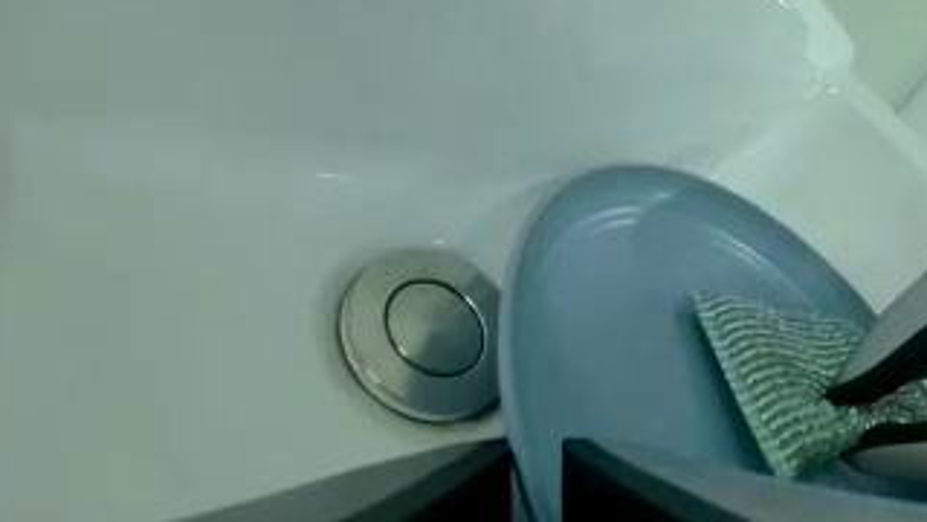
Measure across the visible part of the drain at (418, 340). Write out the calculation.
Real span ≈ 5.4 cm
Edge pixels: (418, 250), (418, 419)
Span in the image = 419 - 250 = 169 px
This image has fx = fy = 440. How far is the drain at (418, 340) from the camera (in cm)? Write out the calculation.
Depth = focal length * real span / span in the image = 440 * 5.4 / 169 = 14.1 cm
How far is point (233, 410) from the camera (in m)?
0.091
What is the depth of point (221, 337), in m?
0.098
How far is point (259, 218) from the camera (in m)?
0.122
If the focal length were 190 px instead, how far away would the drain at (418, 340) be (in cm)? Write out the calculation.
Depth = focal length * real span / span in the image = 190 * 5.4 / 169 = 6.1 cm
